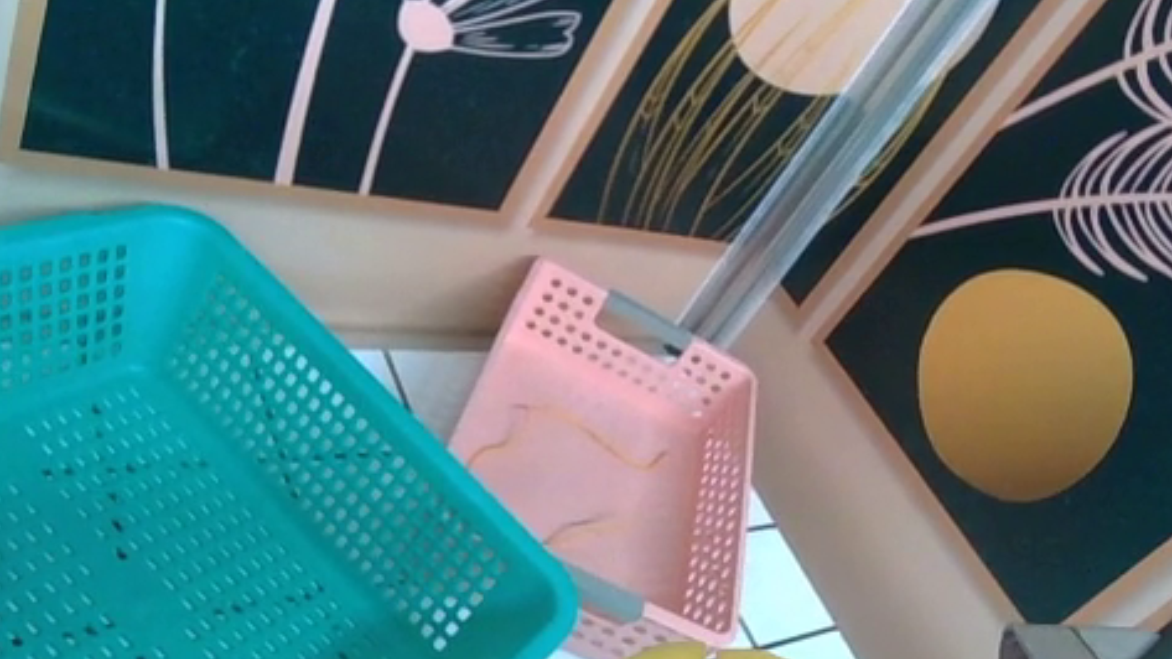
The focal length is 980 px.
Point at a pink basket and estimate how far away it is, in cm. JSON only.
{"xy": [610, 444], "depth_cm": 79.5}
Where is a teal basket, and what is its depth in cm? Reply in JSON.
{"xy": [214, 588], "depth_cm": 53.7}
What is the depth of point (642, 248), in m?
0.86
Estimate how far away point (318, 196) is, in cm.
66.0
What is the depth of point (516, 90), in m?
0.67
